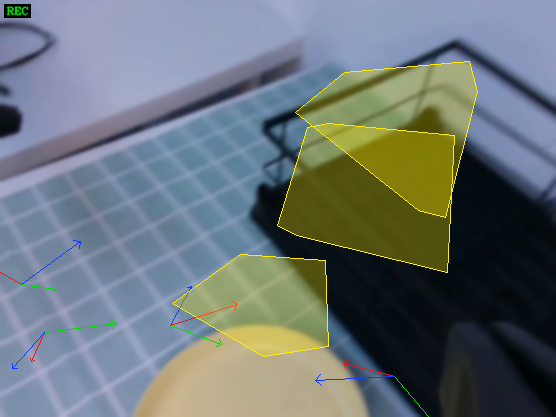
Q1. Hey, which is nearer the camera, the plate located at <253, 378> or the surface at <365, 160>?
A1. plate located at <253, 378>

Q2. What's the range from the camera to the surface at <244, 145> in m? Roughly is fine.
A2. 0.73

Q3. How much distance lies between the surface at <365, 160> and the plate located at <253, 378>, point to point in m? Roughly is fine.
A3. 0.34

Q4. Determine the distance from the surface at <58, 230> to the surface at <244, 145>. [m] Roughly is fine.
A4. 0.27

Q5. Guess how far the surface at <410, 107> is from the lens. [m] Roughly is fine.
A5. 0.81

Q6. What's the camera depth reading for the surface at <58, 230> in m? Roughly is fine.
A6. 0.61

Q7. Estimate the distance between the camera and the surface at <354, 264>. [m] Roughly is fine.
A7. 0.57

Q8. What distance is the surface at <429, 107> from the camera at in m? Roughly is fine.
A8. 0.76

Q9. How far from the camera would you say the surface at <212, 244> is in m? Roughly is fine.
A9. 0.61

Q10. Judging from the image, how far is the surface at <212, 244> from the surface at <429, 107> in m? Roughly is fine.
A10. 0.38

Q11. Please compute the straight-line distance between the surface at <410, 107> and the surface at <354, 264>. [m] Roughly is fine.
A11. 0.35

